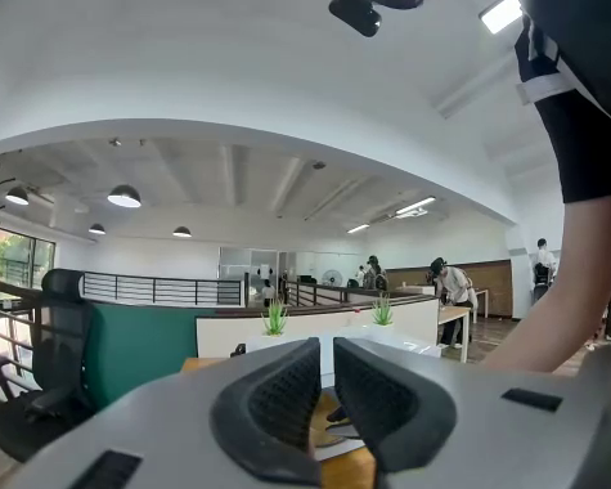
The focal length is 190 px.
Of the surface at (471,166) and the surface at (189,206), the one sitting further away is the surface at (189,206).
Between the surface at (206,120) and the surface at (342,283), the object deeper in the scene is the surface at (342,283).
The surface at (383,246) and the surface at (412,122) differ in depth, and the closer of them is the surface at (412,122).
The depth of the surface at (418,203) is thirteen feet.
Going straight from the surface at (206,120) to the surface at (189,206) covers fourteen feet.
